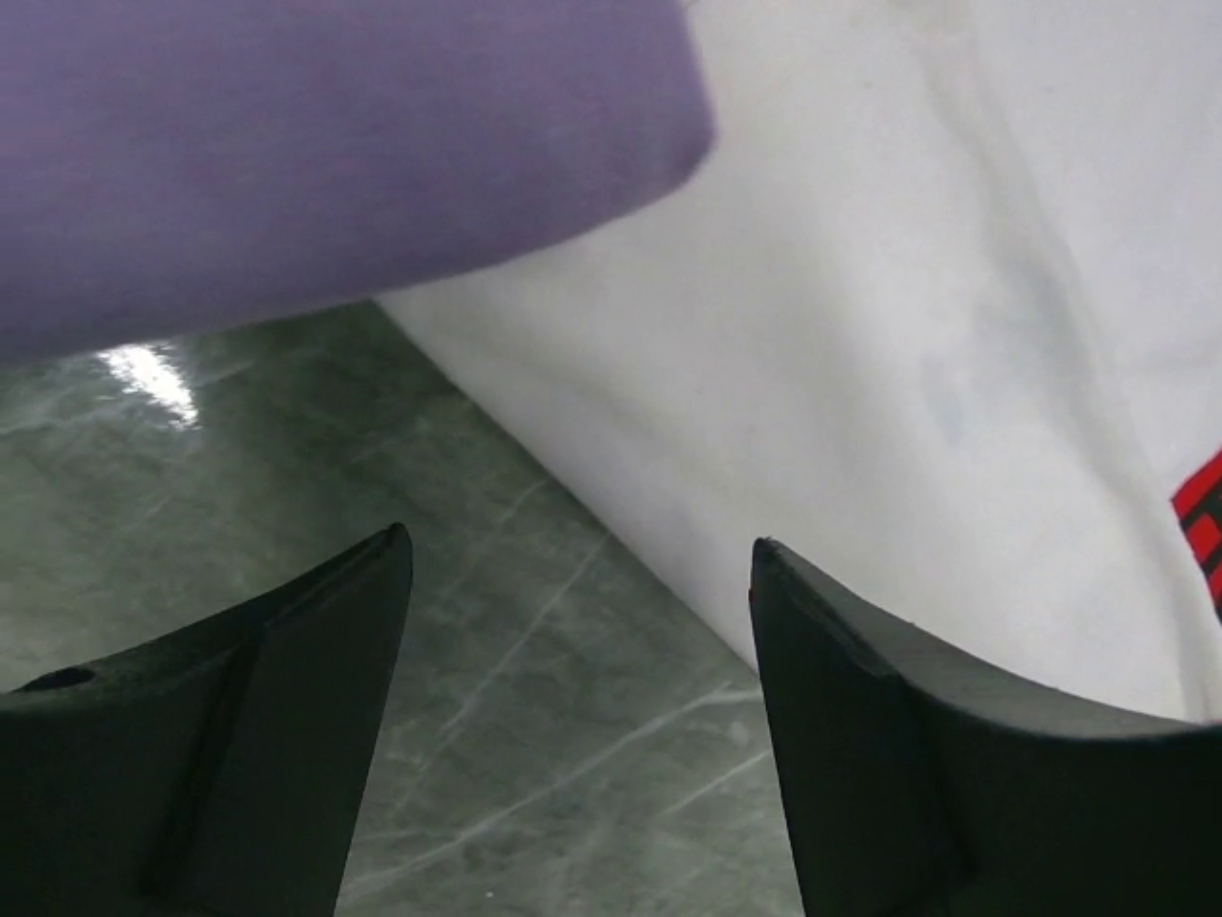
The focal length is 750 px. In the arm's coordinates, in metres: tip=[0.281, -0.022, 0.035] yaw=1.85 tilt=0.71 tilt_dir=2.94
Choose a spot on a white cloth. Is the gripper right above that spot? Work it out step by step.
White cloth: pixel (905, 344)
Spot straight below the gripper: (540, 511)
Offset right in the picture ≈ 0.098 m
Offset up in the picture ≈ 0.035 m
Picture right, in the arm's axes = (cos(yaw), sin(yaw)) = (cos(1.85), sin(1.85)) = (-0.276, 0.961)
Picture up, in the arm's axes = (-sin(yaw), cos(yaw)) = (-0.961, -0.276)
Move = offset right × picture right + offset up × picture up = 0.098 × (-0.276, 0.961) + 0.035 × (-0.961, -0.276) = (-0.061, 0.085) m
Goal = tip + move = (0.281, -0.022) + (-0.061, 0.085) = (0.220, 0.063) m
Length of the move = √((-0.061)² + 0.085²) = 0.105 m
Lined up (within 0.02 m)? 0.105 ≥ 0.02, so no
